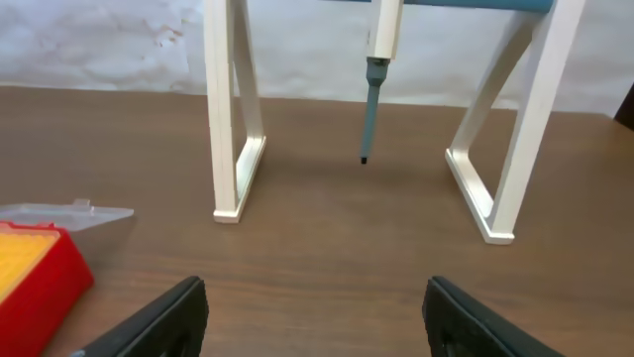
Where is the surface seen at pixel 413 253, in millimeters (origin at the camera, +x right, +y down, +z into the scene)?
(98, 72, 321)

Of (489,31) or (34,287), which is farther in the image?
(489,31)

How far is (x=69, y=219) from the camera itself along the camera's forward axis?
13.27 inches

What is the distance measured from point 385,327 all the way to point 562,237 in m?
0.233

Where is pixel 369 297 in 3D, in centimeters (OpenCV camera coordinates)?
(4.7, 10.1, 28.0)

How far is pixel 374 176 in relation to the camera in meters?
0.424

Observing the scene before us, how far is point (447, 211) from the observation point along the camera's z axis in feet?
1.221

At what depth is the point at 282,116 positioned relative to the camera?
0.549 metres

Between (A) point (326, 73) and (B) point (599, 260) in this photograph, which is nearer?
(B) point (599, 260)

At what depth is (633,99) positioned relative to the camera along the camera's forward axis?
59.6 centimetres

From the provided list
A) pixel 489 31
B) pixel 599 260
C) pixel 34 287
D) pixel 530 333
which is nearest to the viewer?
pixel 34 287

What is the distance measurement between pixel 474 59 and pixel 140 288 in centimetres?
59.9

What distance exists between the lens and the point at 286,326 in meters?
0.256

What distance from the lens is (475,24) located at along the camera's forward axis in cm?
53.5

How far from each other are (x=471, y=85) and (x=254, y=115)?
409 millimetres

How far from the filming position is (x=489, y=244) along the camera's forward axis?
1.098 feet

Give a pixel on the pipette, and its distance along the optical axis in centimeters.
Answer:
(377, 76), 25.8 centimeters

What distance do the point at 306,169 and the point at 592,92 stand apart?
0.568 meters
